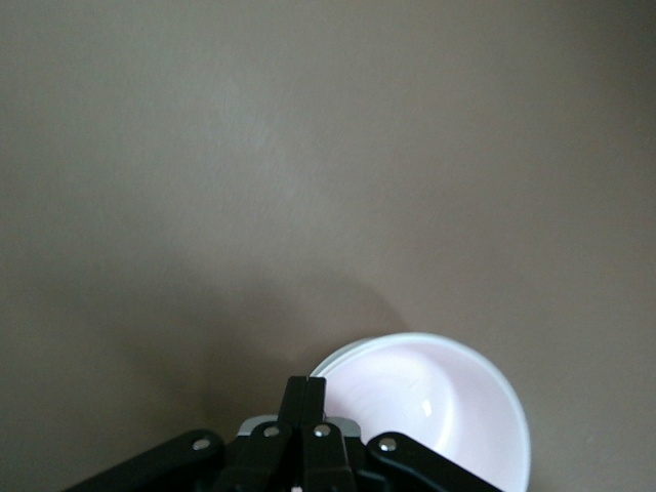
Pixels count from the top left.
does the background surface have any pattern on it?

no, it's plain grayish-brown with just some soft shadows.

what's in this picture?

a black gripper is next to a round, white, bowl-like container on a plain grayish-brown surface.

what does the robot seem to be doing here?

probably grasping or moving a white container

What depth would a depth sensor at the camera report for the point at (441, 411) in mm? Answer in a sentence.

From where the picture was taken, the point at (441, 411) is about 227 mm away.

What's nearer the camera in this picture, the surface at (167, 271) or the surface at (598, 382)? Answer in a sentence.

Looking at the surface at (167, 271) and the surface at (598, 382), what sits nearer the lens is the surface at (167, 271).

